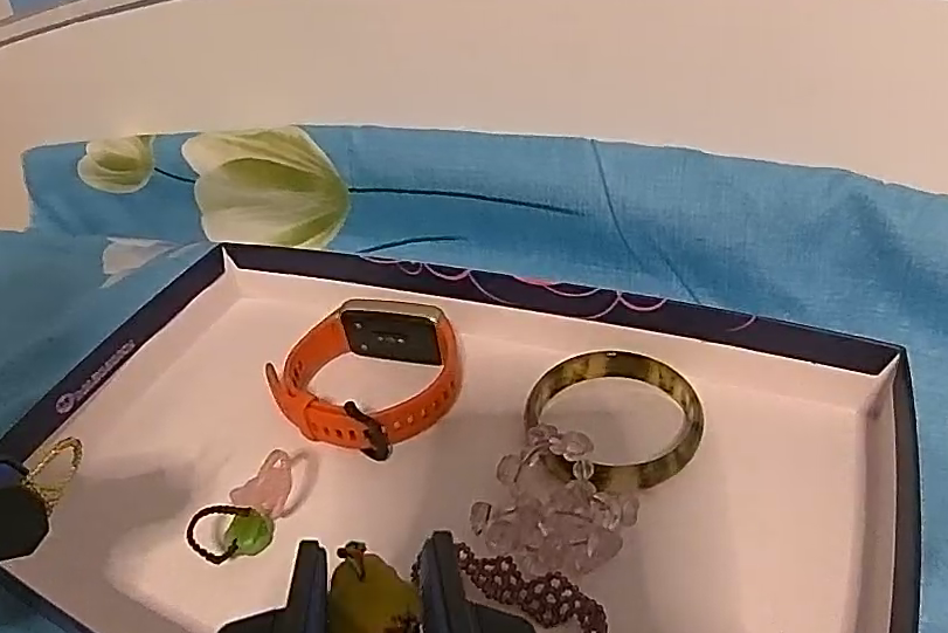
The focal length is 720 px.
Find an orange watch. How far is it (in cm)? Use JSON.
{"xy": [367, 328], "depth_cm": 28.0}
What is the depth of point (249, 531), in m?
0.22
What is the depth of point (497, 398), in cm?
25.6
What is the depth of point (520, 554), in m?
0.20
